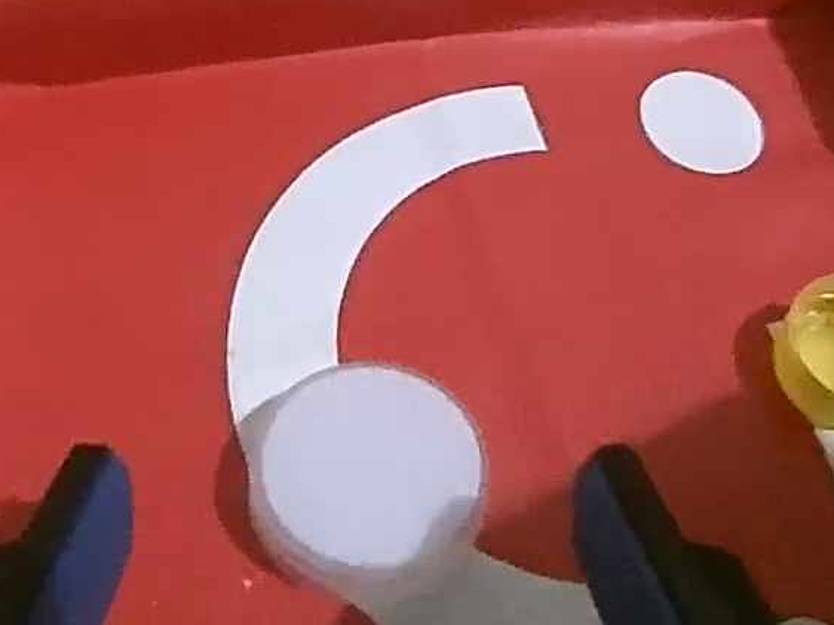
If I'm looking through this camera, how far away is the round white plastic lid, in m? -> About 0.140 m
